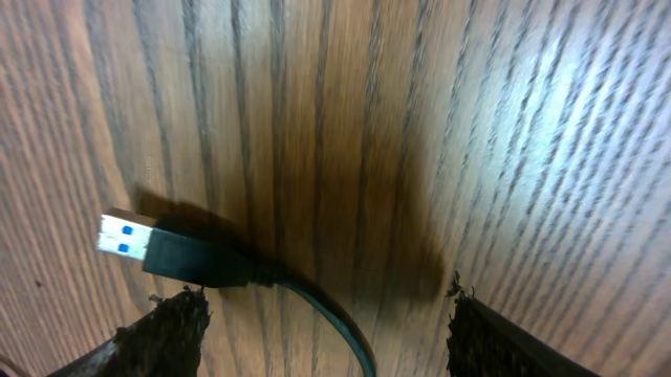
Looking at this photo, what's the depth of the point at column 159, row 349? The depth is 0.069 meters.
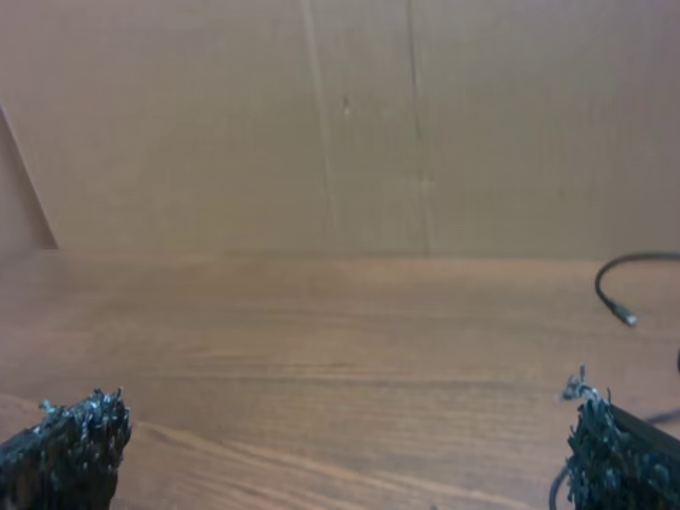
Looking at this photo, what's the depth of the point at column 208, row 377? The depth is 0.500 meters.
